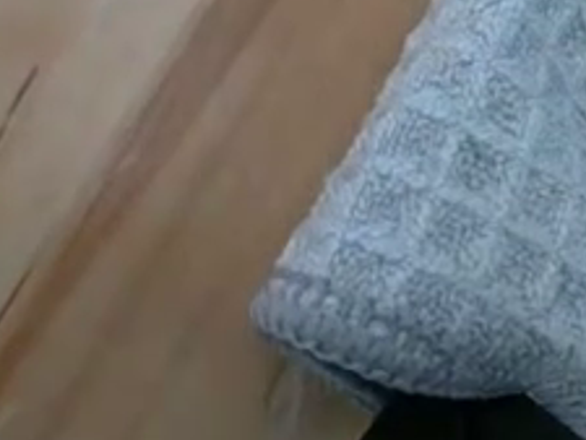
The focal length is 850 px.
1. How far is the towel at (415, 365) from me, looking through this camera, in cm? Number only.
8.8
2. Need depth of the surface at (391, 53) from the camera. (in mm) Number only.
97
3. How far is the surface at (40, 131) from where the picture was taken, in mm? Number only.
81
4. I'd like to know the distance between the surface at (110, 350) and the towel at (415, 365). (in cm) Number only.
3.1
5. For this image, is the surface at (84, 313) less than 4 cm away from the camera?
nope
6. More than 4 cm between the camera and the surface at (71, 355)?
yep
